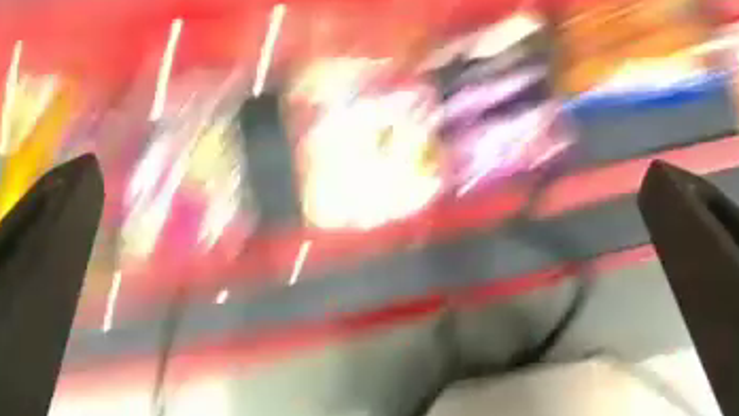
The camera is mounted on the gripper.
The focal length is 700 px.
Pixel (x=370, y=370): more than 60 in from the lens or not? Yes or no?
no
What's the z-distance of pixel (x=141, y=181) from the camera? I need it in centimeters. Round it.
approximately 60 cm
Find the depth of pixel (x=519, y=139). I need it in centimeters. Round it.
approximately 66 cm
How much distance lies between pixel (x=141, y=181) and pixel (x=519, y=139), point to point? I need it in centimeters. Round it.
approximately 34 cm
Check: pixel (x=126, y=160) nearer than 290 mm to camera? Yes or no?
no
